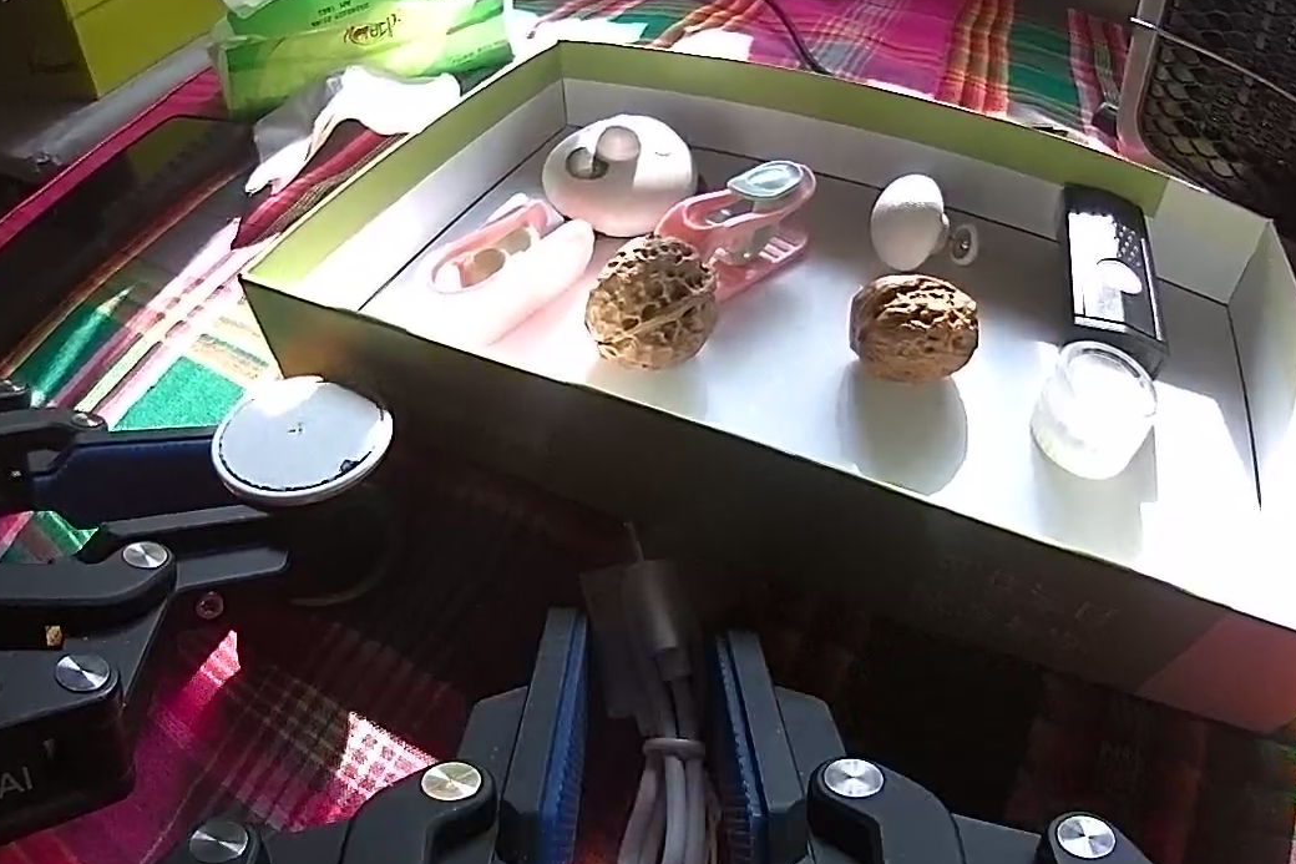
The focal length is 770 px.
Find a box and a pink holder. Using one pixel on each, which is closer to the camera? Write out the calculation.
Box: pixel (1057, 569), depth ~ 10.4 cm
Pink holder: pixel (739, 231), depth ~ 18.2 cm
Comparison: 10.4 < 18.2
Closer to the camera: box
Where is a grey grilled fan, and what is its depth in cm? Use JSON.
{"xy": [1238, 56], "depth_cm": 17.4}
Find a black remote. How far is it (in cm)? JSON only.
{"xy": [1105, 247], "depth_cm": 17.1}
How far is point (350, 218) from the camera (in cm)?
18.1
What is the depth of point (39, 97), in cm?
40.8
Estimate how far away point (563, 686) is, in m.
0.10
